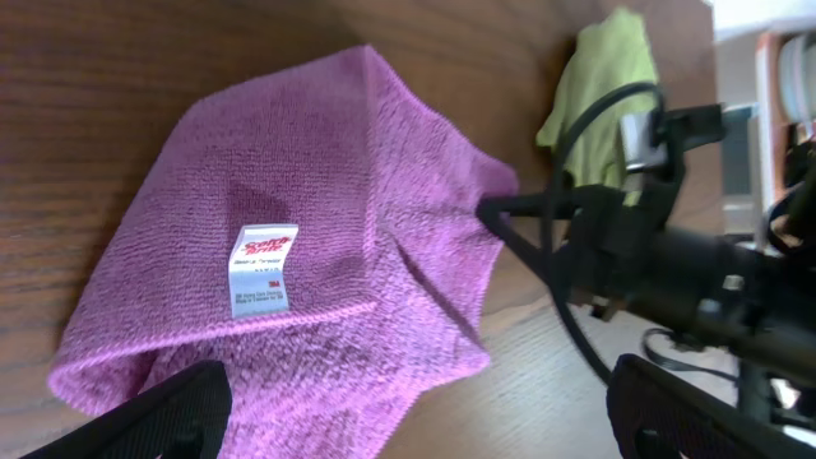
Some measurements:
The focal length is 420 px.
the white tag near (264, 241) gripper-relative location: 5 centimeters left, 0 centimeters up, 6 centimeters forward
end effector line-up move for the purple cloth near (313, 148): 4 centimeters left, 3 centimeters up
